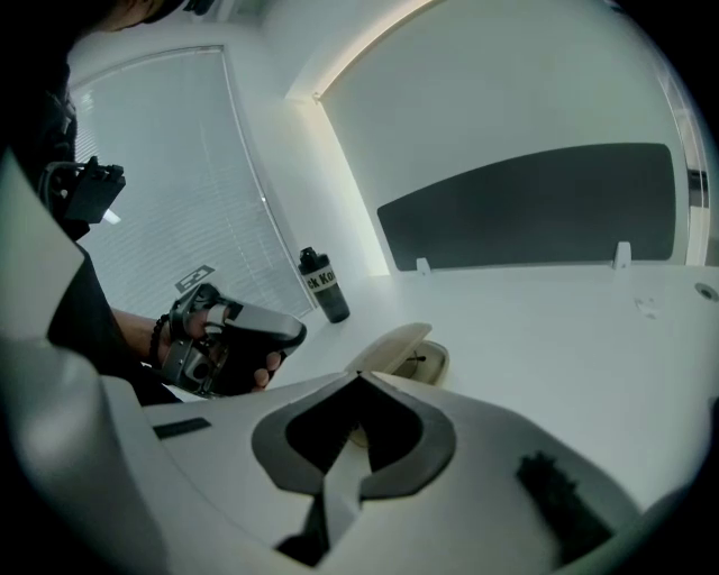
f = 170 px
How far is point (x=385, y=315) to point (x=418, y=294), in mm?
103 millimeters
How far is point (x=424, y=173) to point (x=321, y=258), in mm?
469 millimeters
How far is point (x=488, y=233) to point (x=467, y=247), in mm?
65 millimeters
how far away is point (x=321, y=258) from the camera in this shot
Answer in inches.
16.2 inches
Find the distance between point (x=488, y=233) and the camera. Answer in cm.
34.0 centimeters
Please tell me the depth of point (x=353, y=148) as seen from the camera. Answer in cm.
63.4 centimeters
